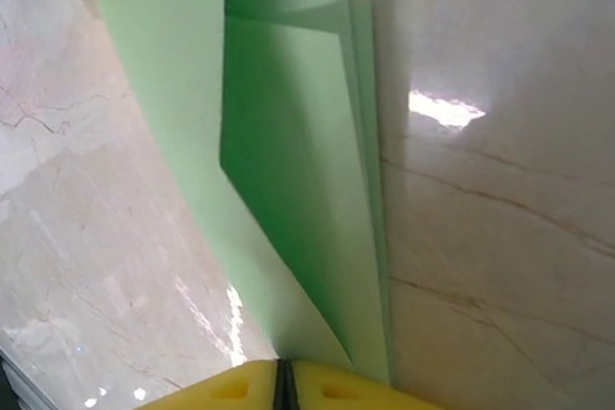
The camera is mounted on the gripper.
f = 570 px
Query: How close are the fingertips to the green sheet seen at (289, 223), distance-wise? Reply in plain English.
Result: Straight-line range from the fingertips to the green sheet seen at (289, 223): 3.3 cm.
